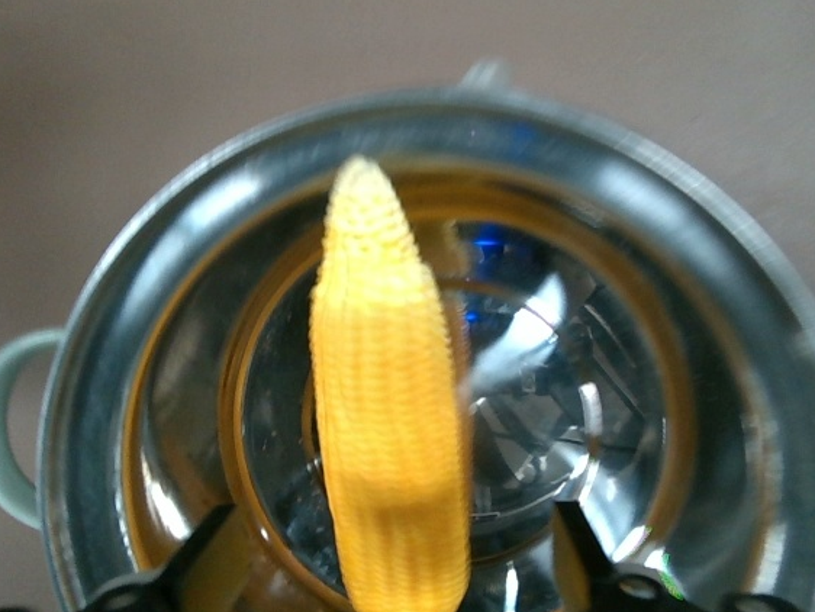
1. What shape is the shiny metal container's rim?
Round, like a circle
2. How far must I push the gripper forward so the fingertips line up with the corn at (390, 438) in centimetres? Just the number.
0.6
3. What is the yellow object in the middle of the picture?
It is an ear of corn.
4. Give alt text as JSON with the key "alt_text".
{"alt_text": "A yellow ear of corn held over a shiny metal pot, seen from above."}
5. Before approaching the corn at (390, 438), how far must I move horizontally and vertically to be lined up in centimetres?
0.3 to the left and 2.1 up
